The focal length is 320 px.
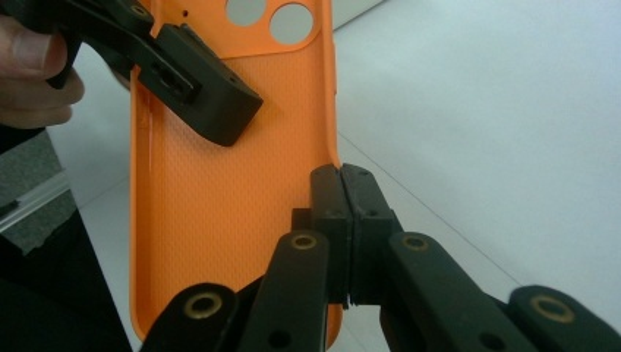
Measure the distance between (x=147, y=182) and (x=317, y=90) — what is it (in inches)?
3.07

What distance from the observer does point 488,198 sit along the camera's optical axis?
214mm

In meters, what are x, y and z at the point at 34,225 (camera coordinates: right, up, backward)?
(-0.935, -0.168, -1.072)

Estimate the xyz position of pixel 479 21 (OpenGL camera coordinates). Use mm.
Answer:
(167, 151, -310)

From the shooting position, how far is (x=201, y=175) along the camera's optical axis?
115mm

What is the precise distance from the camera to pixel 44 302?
0.766ft

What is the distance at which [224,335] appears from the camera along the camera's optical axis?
0.044 metres

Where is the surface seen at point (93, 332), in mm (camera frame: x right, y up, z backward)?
(-155, -112, -225)

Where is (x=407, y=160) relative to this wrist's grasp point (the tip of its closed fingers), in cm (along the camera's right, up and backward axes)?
(6.4, 1.8, -12.5)

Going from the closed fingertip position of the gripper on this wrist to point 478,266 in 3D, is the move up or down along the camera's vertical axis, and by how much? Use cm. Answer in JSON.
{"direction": "down", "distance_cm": 4.8}

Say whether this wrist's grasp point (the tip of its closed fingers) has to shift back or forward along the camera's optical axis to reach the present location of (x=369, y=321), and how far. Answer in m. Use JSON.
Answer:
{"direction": "forward", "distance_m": 0.072}

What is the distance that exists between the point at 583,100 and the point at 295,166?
26.4 cm

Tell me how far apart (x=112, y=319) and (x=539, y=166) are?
0.343m

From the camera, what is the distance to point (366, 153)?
24.5 cm

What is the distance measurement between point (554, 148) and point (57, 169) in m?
1.481

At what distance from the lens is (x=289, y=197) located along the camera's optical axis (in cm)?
10.6

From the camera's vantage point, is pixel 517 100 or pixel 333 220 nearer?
pixel 333 220

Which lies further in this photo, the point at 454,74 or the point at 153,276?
the point at 454,74

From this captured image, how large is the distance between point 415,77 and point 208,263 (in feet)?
0.806

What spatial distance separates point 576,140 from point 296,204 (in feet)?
0.770

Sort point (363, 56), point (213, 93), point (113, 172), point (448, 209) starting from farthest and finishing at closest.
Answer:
1. point (363, 56)
2. point (113, 172)
3. point (448, 209)
4. point (213, 93)

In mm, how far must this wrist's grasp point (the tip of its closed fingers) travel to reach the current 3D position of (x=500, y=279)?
138

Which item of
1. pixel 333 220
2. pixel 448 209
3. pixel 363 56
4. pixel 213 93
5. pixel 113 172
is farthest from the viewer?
pixel 363 56

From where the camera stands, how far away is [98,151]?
11.14 inches

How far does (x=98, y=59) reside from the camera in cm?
35.7

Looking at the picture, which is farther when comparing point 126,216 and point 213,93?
point 126,216

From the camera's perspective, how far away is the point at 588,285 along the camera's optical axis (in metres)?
0.179
